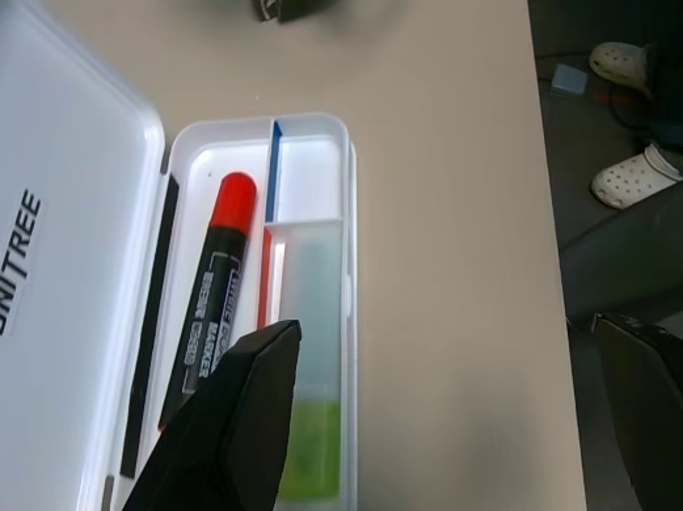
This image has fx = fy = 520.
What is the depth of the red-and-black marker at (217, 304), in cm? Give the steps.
Actual size ~ 1.8 cm
Endpoints: (190, 298), (233, 309)
Apparent size = sqrt((233 - 190)**2 + (309 - 298)**2) = 44 px
Depth = focal length * actual size / apparent size = 520 * 1.8 / 44 = 21.3 cm
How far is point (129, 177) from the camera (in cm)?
23.1
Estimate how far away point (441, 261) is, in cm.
23.4
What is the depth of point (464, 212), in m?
0.244
